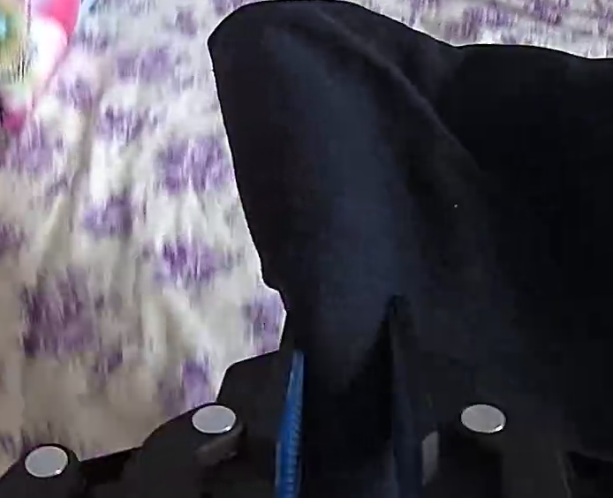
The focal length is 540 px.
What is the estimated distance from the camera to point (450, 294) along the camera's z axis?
0.115 metres

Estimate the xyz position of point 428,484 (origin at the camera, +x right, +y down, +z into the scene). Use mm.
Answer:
(17, 35, 73)

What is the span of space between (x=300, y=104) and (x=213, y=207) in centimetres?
26.5

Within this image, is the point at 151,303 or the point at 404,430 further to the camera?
the point at 151,303

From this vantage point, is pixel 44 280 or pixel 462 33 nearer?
pixel 44 280

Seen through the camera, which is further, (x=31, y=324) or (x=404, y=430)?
(x=31, y=324)

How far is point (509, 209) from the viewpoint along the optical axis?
4.67 inches

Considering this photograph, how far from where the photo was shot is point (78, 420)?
0.953 ft

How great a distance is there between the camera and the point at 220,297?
0.352 m

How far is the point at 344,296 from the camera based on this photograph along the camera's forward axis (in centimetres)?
11.8

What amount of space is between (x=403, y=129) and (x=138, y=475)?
0.103 metres

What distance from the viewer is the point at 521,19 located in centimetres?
57.1

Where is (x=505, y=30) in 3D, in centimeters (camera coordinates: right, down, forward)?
(22.8, -24.8, 55.8)

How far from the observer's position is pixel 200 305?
13.63 inches

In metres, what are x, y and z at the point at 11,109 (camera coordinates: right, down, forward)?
(-0.252, -0.110, 0.402)

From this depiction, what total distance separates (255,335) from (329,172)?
21.9 centimetres

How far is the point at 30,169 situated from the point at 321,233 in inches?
14.16

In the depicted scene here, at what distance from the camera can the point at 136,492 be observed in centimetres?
6.9

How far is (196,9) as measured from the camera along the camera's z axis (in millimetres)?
584

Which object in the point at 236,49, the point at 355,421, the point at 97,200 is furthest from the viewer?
the point at 97,200

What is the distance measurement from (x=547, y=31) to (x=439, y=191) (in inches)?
22.31

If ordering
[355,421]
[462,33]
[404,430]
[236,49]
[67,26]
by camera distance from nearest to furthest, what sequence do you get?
[404,430], [355,421], [236,49], [67,26], [462,33]

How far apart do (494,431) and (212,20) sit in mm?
593
